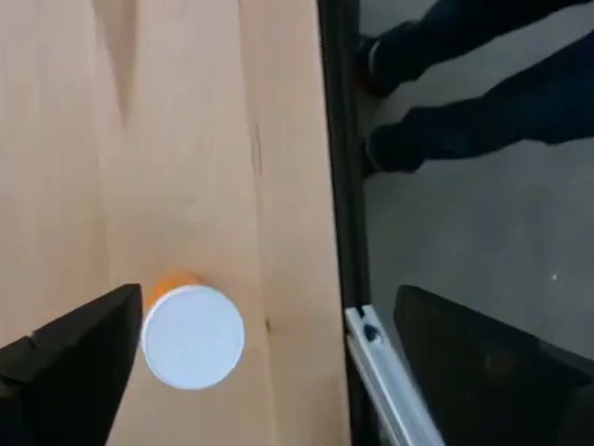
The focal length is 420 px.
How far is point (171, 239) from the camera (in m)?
0.252
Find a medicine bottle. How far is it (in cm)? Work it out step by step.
Location: (192, 335)
Endpoints: (182, 389), (203, 281)
Span in pixels = sqrt((203 - 182)^2 + (389 - 281)^2) = 110 px
Physical span ≈ 5.0 cm
Distance = focal length * physical span / span in pixels = 420 * 5.0 / 110 = 19.1 cm
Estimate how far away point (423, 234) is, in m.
1.218
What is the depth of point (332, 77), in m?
0.272
